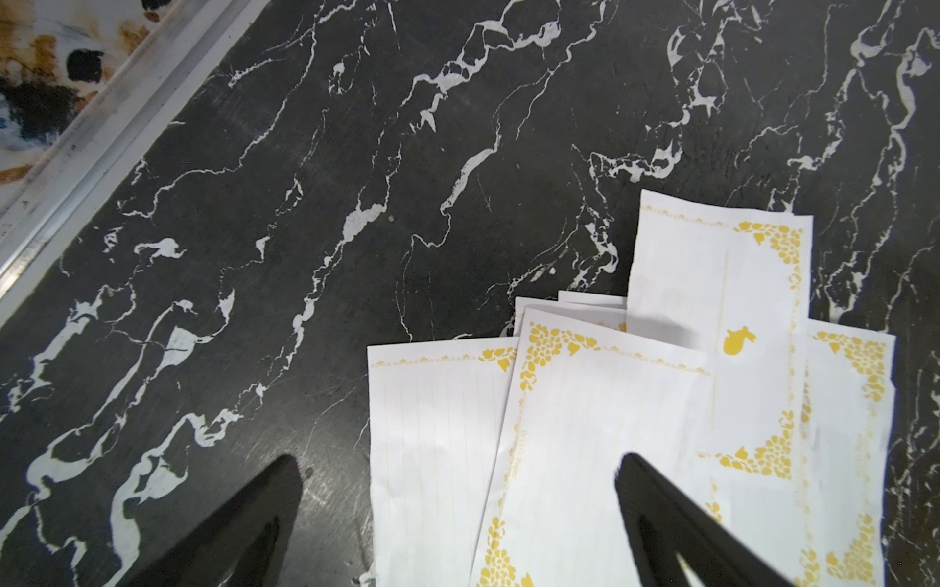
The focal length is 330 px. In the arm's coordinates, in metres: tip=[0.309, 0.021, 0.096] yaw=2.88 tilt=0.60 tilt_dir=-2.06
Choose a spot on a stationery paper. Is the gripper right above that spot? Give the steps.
Stationery paper: pixel (438, 386)
Going straight down, the gripper lands at: (436, 404)
Error right in the picture ~ 0.002 m
Error up in the picture ~ 0.009 m
Picture right, in the arm's axes = (cos(yaw), sin(yaw)) = (cos(2.88), sin(2.88)) = (-0.966, 0.259)
Picture up, in the arm's axes = (-sin(yaw), cos(yaw)) = (-0.259, -0.966)
Move = error right * picture right + error up * picture up = 0.002 * (-0.966, 0.259) + 0.009 * (-0.259, -0.966) = (-0.004, -0.008) m
Target = tip + move = (0.309, 0.021) + (-0.004, -0.008) = (0.305, 0.013) m
Length of the move = sqrt((-0.004)**2 + (-0.008)**2) = 0.009 m
Lined up (within 0.02 m)? 0.009 < 0.02, so yes
